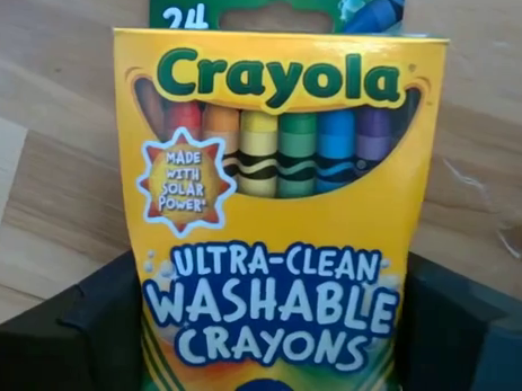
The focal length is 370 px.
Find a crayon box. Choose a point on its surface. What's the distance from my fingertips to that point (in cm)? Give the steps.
Where the fingertips would meet: at (262, 252), depth ≈ 10.9 cm
Crayon box: at (277, 200), depth ≈ 7.2 cm
Forward = object depth - fingertip depth = 7.2 - 10.9 = -3.7 cm
Right of the fingertips ≈ -0.1 cm
Down from the fingertips ≈ -1.7 cm
Distance = √(forward² + right² + down²) = √((-3.7)² + (-0.1)² + (-1.7)²) = 4.1 cm
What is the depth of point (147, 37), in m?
0.070
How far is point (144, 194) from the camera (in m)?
0.075
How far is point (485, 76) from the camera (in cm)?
10.0
